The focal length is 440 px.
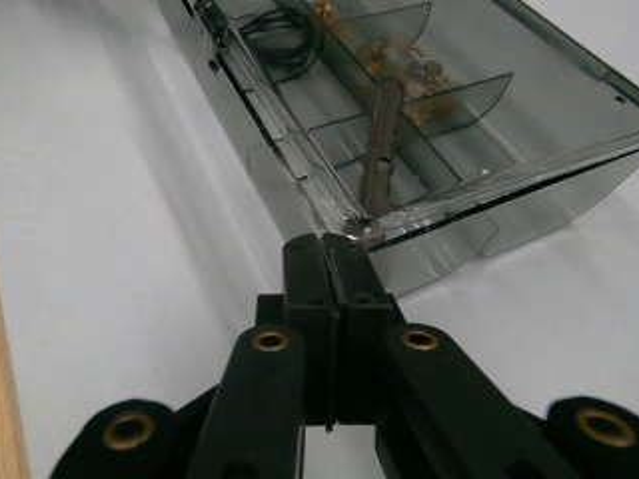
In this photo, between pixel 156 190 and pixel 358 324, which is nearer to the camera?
pixel 358 324

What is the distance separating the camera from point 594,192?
15.8 centimetres

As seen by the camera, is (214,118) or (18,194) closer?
(18,194)

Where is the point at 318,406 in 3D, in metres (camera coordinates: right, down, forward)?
(0.000, 0.030, 0.077)

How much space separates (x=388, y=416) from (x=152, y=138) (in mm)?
154

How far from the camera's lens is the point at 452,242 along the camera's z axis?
13.0cm

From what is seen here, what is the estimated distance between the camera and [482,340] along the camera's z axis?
14.9 centimetres

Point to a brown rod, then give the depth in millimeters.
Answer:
[380, 150], 159 millimeters

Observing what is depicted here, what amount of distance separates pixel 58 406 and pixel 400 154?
0.471ft

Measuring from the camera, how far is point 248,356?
6.6 cm

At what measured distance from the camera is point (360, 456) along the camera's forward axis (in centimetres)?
12.4

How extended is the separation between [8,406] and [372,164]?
138mm

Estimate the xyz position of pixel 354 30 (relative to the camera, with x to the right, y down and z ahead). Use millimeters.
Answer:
(16, -98, 205)

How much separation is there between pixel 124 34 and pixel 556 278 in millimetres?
229

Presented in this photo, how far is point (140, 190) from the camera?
0.164 m

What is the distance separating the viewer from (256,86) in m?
0.134

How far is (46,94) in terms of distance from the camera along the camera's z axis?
0.613 ft
